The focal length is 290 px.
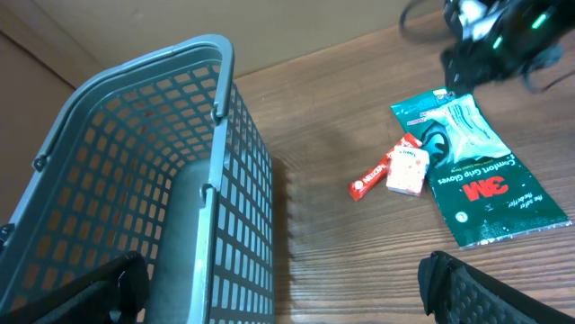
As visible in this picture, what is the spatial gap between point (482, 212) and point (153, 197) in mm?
587

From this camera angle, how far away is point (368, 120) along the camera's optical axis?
0.590 meters

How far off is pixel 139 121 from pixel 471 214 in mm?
581

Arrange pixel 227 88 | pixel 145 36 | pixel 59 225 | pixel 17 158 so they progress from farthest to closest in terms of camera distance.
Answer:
pixel 145 36
pixel 17 158
pixel 59 225
pixel 227 88

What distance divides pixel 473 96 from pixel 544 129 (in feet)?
0.393

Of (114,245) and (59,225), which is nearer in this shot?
(59,225)

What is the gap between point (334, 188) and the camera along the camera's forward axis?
0.540 meters

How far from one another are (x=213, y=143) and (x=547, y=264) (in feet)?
1.501

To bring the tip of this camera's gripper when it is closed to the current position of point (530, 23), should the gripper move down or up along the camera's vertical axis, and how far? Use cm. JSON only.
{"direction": "up", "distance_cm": 16.2}

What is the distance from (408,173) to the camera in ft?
1.554

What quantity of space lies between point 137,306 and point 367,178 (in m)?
0.461

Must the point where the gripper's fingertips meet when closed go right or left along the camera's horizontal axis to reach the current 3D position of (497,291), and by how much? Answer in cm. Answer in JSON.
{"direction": "right", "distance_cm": 4.9}

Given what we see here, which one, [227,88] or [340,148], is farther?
[340,148]

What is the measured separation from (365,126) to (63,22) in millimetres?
710

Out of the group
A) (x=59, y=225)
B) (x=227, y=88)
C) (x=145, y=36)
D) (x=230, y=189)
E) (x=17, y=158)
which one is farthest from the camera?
(x=145, y=36)

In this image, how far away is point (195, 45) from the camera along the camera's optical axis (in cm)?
42.3

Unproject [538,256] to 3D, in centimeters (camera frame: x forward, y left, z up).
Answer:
(38.9, -33.8, -12.6)

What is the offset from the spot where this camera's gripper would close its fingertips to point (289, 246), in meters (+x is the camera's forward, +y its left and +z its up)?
(0.418, -0.004, -0.112)

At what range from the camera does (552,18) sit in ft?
0.831

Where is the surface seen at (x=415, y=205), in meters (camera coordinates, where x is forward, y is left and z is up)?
(0.477, -0.209, -0.069)

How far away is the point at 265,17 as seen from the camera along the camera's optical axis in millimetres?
672

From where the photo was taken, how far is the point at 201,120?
55.9 cm

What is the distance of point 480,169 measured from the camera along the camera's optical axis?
0.454 metres

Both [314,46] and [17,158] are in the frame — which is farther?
[314,46]

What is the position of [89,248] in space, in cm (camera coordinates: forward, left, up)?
(44.0, 30.3, -13.0)

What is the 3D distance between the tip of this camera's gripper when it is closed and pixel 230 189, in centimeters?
24.4

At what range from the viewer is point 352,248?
47.6cm
